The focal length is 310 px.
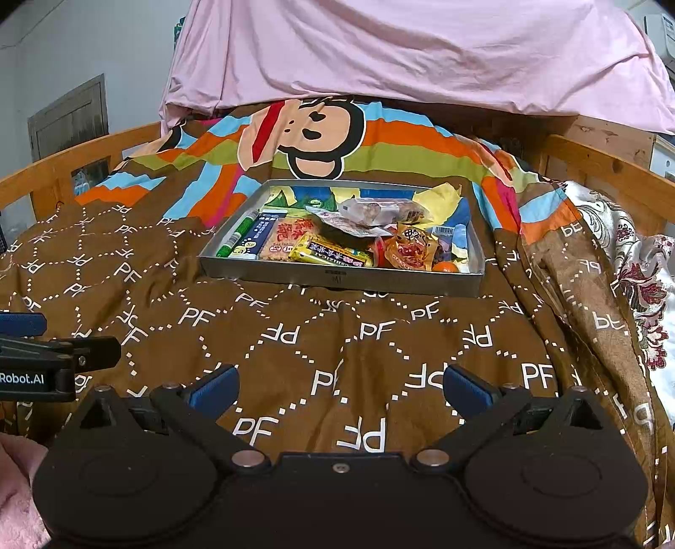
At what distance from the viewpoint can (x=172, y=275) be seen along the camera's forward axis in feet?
1.125

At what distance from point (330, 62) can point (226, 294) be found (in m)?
0.711

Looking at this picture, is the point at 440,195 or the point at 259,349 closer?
the point at 259,349

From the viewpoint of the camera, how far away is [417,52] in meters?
0.585

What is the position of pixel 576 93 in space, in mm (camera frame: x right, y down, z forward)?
(530, -447, 458)

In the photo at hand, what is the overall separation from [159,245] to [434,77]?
26.95 inches

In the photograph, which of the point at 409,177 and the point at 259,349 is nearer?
the point at 259,349

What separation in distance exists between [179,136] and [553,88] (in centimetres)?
96.5

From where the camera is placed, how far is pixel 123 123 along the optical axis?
1056 millimetres

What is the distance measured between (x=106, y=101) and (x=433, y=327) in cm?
169.9

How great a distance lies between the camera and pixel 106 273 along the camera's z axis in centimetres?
30.7

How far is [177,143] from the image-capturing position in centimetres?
70.7

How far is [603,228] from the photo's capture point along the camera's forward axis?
1.094 ft

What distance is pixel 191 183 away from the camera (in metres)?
0.540

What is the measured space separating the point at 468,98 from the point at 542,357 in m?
0.639

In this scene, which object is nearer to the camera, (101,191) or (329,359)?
(329,359)

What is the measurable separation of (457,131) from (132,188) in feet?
2.544

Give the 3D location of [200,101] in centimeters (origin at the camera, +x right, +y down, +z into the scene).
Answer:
(-41.8, -56.1, 73.9)

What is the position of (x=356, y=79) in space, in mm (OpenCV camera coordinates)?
(35, -535, 669)

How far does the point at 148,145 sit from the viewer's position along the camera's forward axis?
65.5 cm

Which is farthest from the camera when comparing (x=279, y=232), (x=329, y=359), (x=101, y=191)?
(x=101, y=191)

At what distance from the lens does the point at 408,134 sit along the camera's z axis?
0.611m

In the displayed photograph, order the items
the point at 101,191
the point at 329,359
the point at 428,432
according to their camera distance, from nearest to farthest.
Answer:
the point at 428,432 < the point at 329,359 < the point at 101,191
